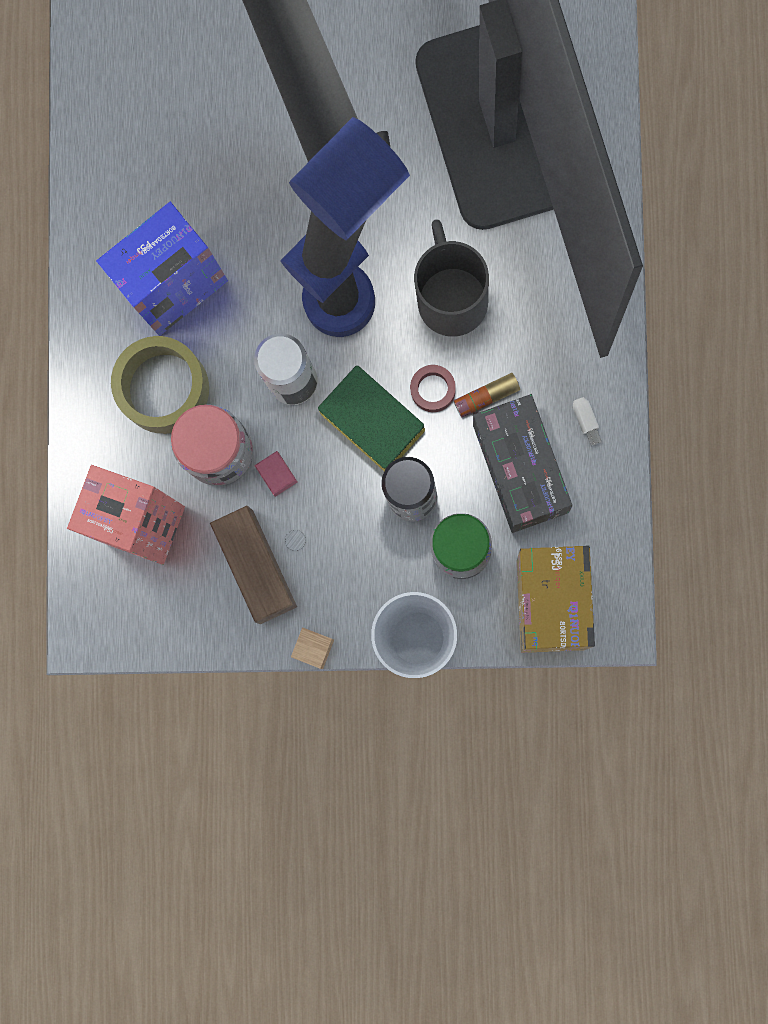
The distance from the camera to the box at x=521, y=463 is 1.8 meters.
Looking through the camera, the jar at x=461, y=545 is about 1.8 meters away.
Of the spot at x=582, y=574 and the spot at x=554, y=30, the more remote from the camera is the spot at x=582, y=574.
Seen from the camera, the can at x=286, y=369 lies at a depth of 1.8 meters.
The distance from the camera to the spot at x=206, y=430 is 1.8 meters.
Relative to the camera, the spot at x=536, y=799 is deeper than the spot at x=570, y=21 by 0.6 meters.
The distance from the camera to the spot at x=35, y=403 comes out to 2.6 meters.
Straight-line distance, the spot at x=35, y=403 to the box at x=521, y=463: 1.1 meters.
